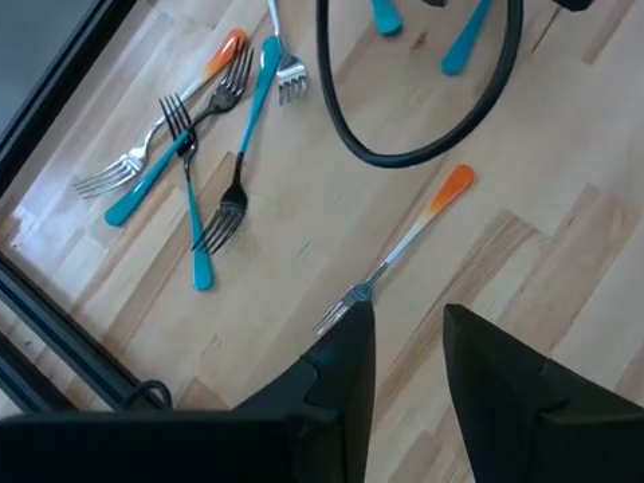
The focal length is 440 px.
how far forward must the claw go to be level with the orange-handled fork @ (399, 248) -> 21.9 cm
